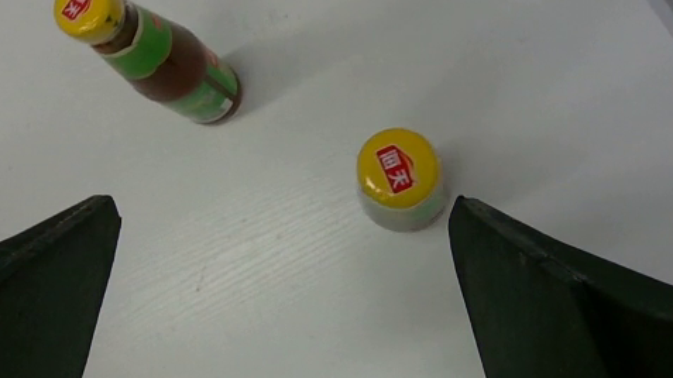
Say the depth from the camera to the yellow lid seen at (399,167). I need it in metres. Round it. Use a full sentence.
Looking through the camera, the yellow lid seen at (399,167) is about 0.22 m away.
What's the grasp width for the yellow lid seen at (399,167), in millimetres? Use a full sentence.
To grasp the yellow lid seen at (399,167), the gripper must open about 33 mm.
